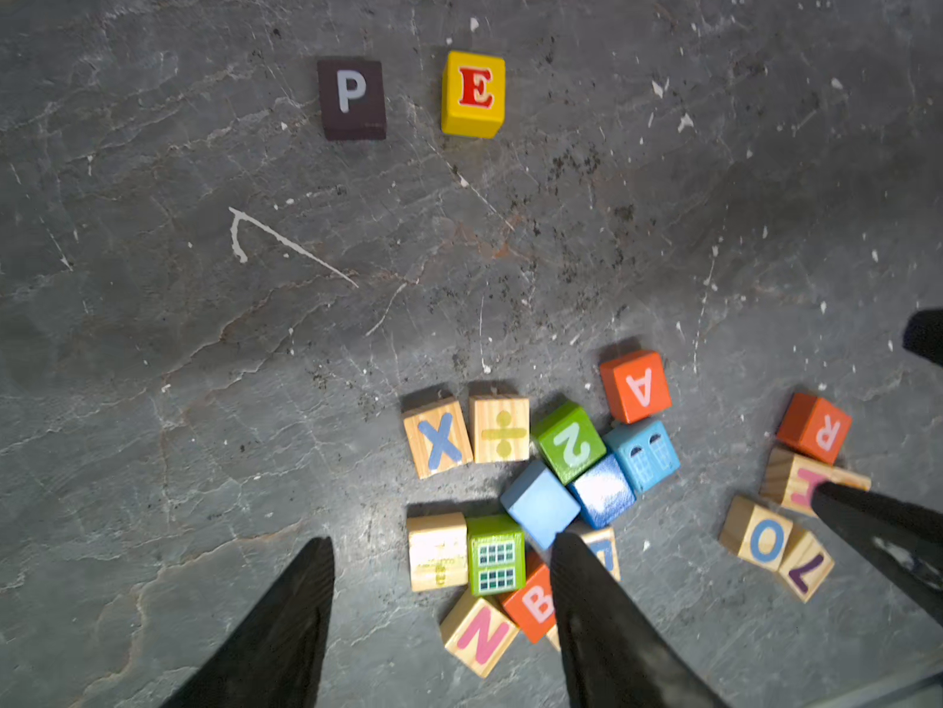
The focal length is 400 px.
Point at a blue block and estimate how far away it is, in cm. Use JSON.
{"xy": [540, 505], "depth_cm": 20.7}
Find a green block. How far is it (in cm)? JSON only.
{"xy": [571, 446], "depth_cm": 20.8}
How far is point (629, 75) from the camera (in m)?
0.224
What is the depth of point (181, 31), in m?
0.188
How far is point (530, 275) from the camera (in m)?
0.218
